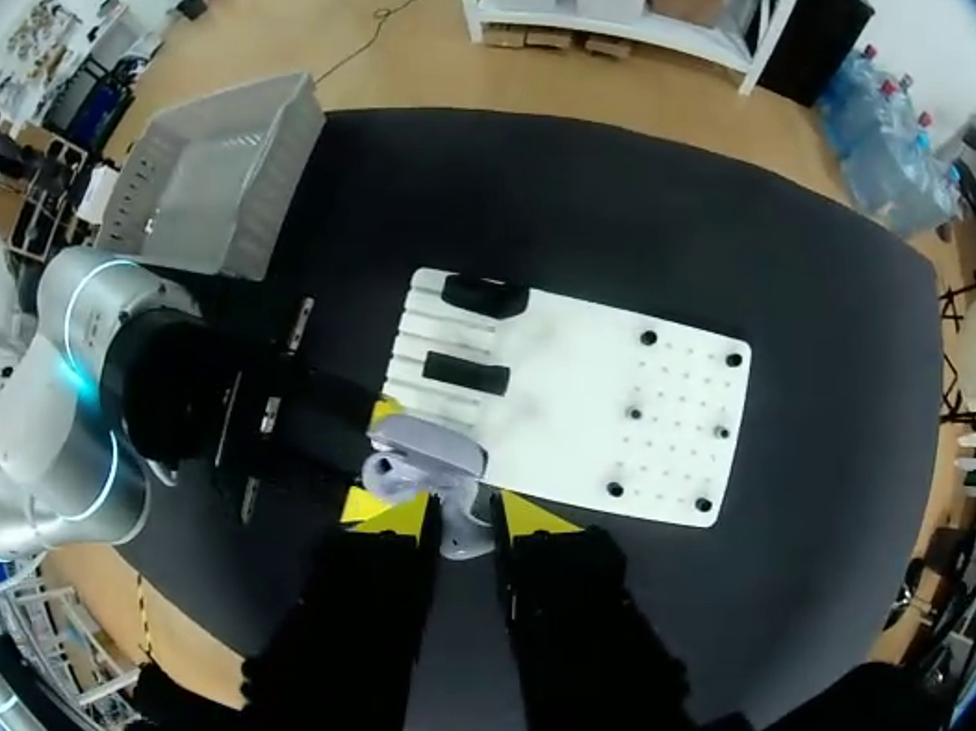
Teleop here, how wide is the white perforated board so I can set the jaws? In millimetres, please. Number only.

155

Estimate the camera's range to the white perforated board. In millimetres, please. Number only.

288

